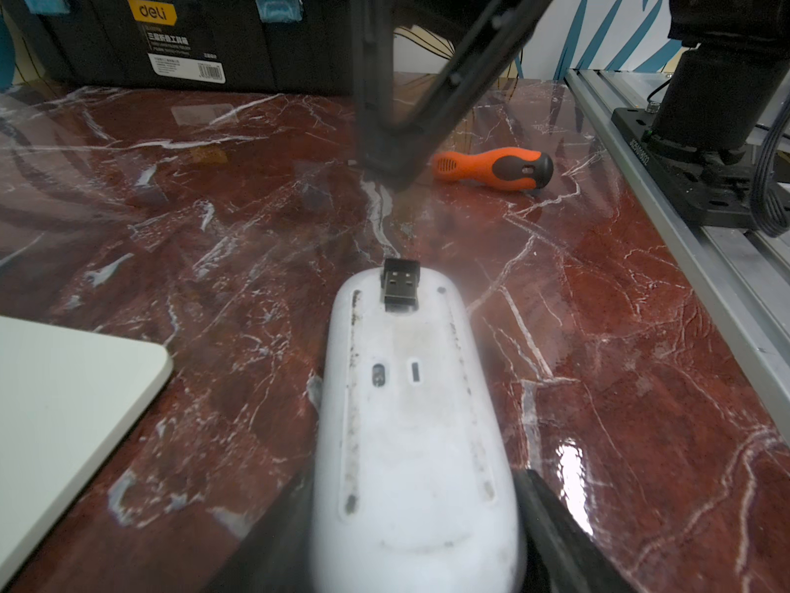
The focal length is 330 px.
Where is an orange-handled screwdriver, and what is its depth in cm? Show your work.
Location: (511, 169)
Edges: (432, 169), (553, 169)
Size in pixels = 553 - 432 = 121 px
True size ≈ 8.4 cm
Depth = focal length × true size / size in pixels = 330 × 8.4 / 121 = 22.9 cm
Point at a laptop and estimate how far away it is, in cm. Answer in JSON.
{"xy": [47, 392], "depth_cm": 11.7}
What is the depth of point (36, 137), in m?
0.302
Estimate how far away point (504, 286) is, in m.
0.172
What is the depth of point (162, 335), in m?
0.147
